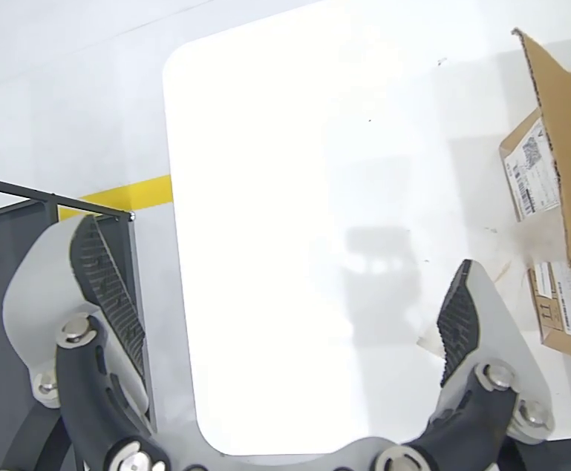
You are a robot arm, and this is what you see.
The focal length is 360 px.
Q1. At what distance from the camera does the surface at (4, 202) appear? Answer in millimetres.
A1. ~1362 mm.

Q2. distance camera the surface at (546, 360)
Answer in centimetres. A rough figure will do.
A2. ~39 cm.

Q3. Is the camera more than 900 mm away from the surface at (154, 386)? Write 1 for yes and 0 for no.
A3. 1

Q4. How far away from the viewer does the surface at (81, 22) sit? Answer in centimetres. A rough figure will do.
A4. ~136 cm.

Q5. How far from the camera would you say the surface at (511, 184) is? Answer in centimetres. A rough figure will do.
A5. ~40 cm.

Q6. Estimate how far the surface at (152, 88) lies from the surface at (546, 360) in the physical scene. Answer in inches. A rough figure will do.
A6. ~52 in.

